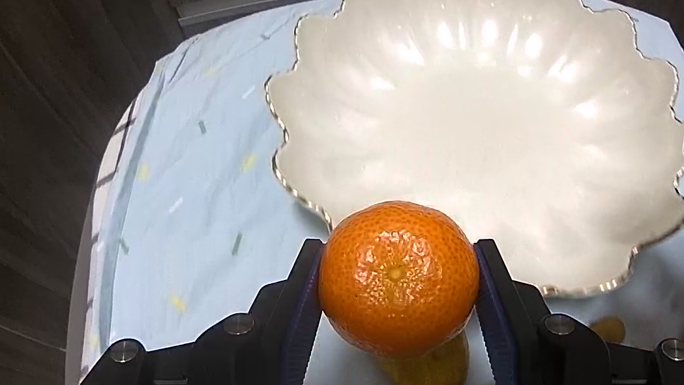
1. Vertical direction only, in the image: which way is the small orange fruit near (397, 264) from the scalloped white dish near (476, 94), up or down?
down
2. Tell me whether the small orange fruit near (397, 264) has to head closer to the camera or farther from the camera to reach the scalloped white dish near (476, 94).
farther
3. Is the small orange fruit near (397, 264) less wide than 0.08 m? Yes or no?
yes
